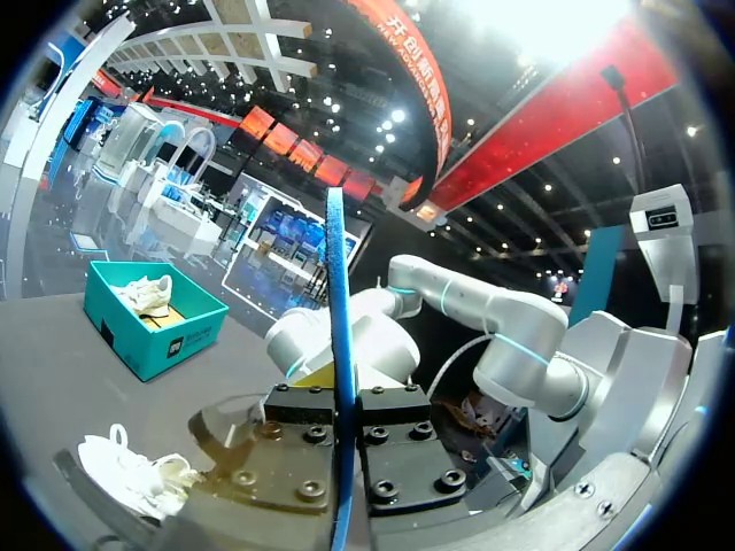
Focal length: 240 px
Prompt: What's the camera's distance to the point at [247, 203]?
(a) 42.2 feet
(b) 19.2 feet
Response: b

Prompt: Which one is more distant from the lens: the point at [308, 145] or the point at [223, 257]?
(a) the point at [308, 145]
(b) the point at [223, 257]
Response: a

Prompt: With the point at [441, 435] as zero, what's the depth of the point at [446, 225]?
(a) 8.5 feet
(b) 15.0 feet
Response: b

Prompt: Please report the distance between the lens and the point at [548, 358].
(a) 0.9 feet
(b) 0.5 feet
(c) 1.8 feet
Response: a

Prompt: how far away is the point at [316, 109] from the camera in this shot
(a) 17.7 feet
(b) 9.6 feet
Response: a

